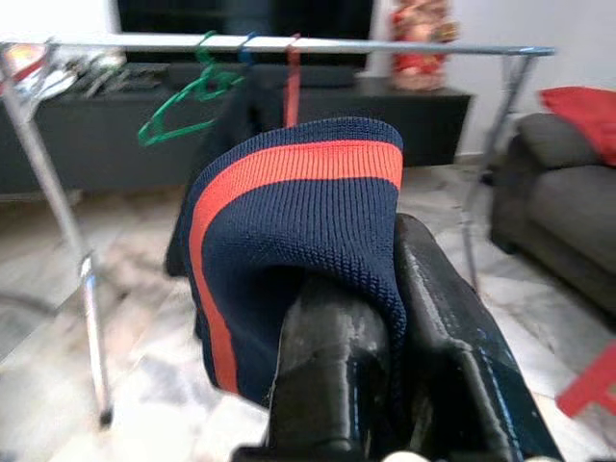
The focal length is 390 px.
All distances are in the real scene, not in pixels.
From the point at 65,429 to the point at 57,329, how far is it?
346mm

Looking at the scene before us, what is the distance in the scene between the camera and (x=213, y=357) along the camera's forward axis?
0.411ft

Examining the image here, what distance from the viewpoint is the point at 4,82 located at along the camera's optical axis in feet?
2.324

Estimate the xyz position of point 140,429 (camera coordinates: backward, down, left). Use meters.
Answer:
(-0.910, 0.485, 0.400)

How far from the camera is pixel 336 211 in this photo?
2.70 inches

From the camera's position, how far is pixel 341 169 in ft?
0.253

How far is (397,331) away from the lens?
61mm

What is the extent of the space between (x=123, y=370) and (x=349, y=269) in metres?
1.169

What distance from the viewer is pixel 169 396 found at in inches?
38.83

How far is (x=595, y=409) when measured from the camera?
1025mm

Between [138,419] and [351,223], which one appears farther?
[138,419]

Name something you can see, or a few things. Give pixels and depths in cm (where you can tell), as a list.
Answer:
- sofa (568, 192)
- garment (288, 221): 6.8 cm

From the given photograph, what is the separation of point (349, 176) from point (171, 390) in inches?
42.83

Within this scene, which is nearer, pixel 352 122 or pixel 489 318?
pixel 489 318

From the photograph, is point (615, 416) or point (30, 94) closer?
point (30, 94)

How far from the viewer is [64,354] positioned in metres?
1.068

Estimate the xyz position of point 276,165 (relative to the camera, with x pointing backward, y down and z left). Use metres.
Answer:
(-0.080, -0.012, 0.007)

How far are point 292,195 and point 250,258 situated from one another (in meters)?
0.014
